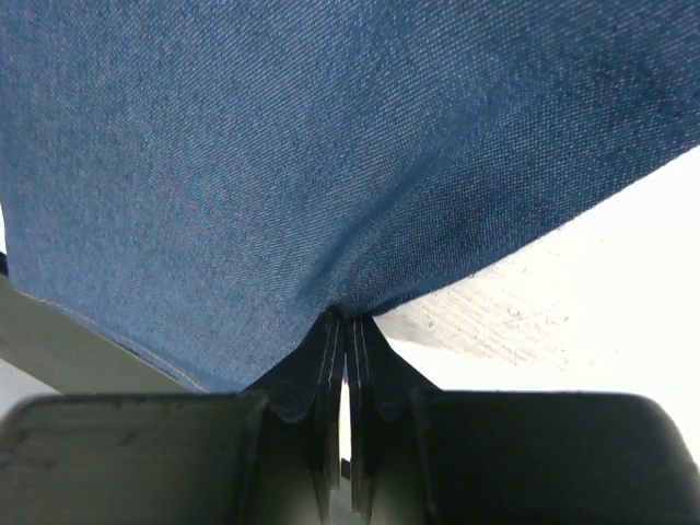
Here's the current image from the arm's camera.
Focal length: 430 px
How far is point column 524, row 312 from me, looking through this camera?
[A] 12.3 cm
[B] 7.2 cm
-> A
Looking at this photo, what's the depth of point column 606, row 331?
[A] 5.4 cm
[B] 11.7 cm
-> B
Note to self: check how much farther point column 105, row 98 is from the camera than point column 291, row 470.
[A] 4.1 cm
[B] 7.7 cm
[C] 2.2 cm
-> B
If I'm looking through this camera, how far away is point column 625, row 356?
[A] 5.6 cm
[B] 12.0 cm
-> B
Depth estimate for point column 232, row 267, please.
[A] 15.5 cm
[B] 7.9 cm
-> A
What's the depth to point column 338, row 167?
[A] 19.1 cm
[B] 11.3 cm
[C] 6.7 cm
-> B
